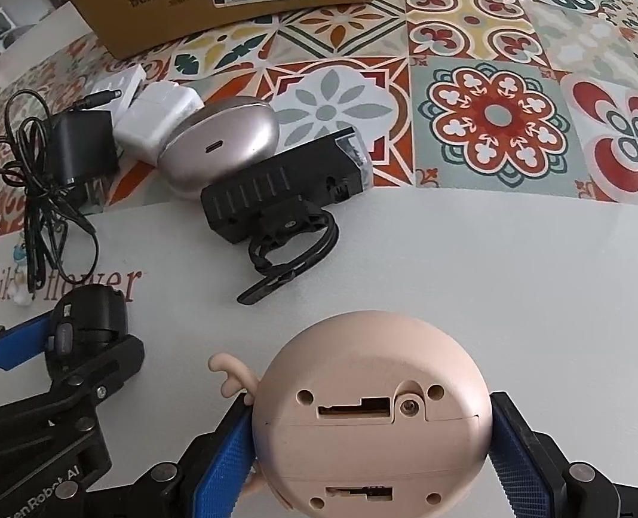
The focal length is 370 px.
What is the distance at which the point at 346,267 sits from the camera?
0.157 metres

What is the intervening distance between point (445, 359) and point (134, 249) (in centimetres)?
17.1

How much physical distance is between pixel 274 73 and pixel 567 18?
0.235 metres

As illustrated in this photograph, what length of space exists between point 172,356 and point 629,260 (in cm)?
22.5

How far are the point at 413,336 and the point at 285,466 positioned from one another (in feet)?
0.164

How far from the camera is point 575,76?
6.88 inches

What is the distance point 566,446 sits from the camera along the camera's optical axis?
11.1 centimetres

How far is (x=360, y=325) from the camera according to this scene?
9.5 centimetres

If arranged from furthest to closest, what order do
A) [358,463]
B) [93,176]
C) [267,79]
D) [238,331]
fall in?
[267,79], [93,176], [238,331], [358,463]

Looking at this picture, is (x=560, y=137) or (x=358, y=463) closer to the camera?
(x=358, y=463)

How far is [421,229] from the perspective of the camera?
0.514 feet

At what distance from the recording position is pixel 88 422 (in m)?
0.092

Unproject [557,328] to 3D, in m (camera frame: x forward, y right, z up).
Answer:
(0.129, 0.099, -0.027)

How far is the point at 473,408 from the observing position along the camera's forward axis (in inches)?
3.30

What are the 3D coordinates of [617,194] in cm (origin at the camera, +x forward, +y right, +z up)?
(14.3, 15.1, 3.9)

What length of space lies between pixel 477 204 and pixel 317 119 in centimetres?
9.6

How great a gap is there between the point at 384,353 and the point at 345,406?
0.018 metres

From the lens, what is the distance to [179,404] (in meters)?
0.152

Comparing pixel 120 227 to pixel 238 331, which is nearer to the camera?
pixel 238 331

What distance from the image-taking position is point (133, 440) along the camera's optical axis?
0.494 feet

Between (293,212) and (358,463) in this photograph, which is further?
(293,212)

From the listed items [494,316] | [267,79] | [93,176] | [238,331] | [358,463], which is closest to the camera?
[358,463]

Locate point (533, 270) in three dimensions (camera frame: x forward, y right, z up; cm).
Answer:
(14.0, 9.2, -0.3)
